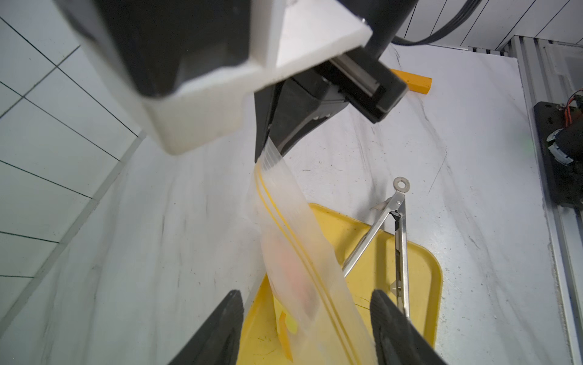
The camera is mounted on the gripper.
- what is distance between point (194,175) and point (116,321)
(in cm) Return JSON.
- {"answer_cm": 21.2}
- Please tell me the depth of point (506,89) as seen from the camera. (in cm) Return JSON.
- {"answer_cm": 40.8}
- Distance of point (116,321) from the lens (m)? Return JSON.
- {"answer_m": 0.273}
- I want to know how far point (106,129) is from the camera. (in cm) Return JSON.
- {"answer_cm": 36.6}
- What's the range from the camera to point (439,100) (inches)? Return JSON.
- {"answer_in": 15.9}
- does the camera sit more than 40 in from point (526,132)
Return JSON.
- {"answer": false}
